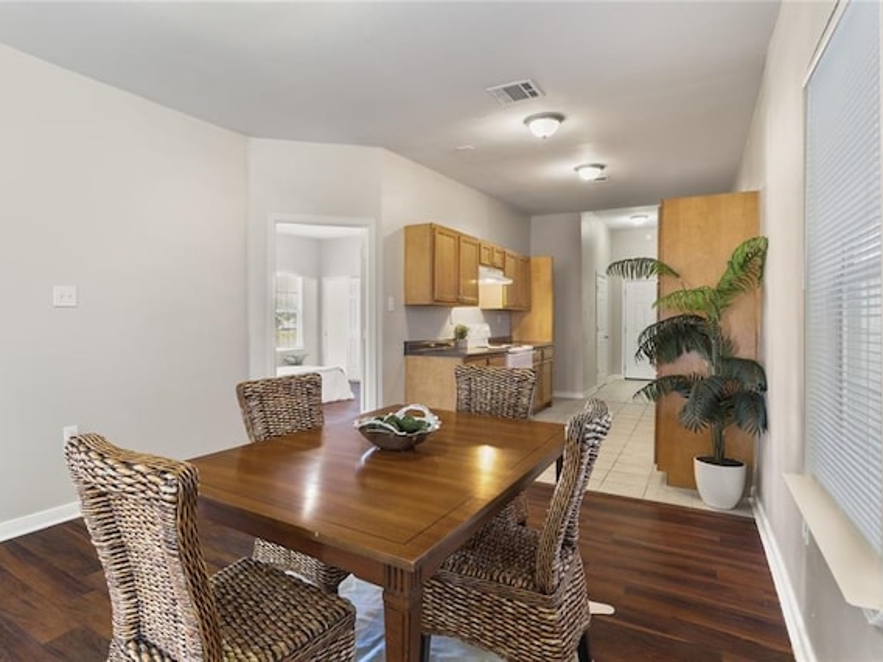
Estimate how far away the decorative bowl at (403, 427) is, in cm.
179.5
